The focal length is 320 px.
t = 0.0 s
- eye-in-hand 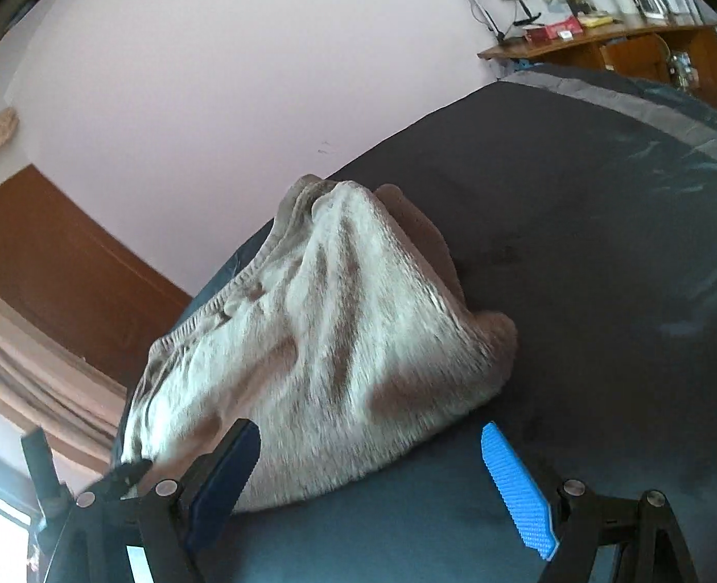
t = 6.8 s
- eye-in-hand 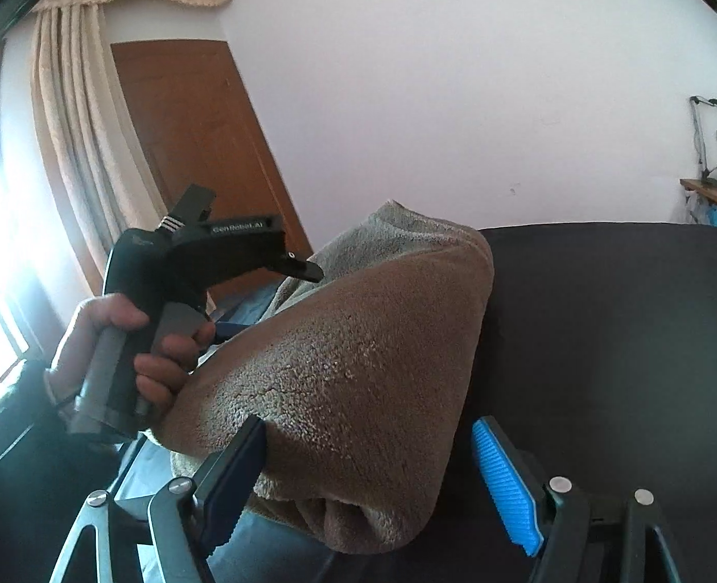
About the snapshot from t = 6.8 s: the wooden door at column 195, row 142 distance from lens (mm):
1327
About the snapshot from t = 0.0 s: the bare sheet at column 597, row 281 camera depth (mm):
124
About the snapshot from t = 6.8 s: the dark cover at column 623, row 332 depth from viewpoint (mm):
168
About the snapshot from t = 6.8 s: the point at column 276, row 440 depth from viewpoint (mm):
100
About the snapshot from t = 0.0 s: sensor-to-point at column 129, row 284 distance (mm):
1611
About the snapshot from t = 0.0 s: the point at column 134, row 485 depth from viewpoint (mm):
176
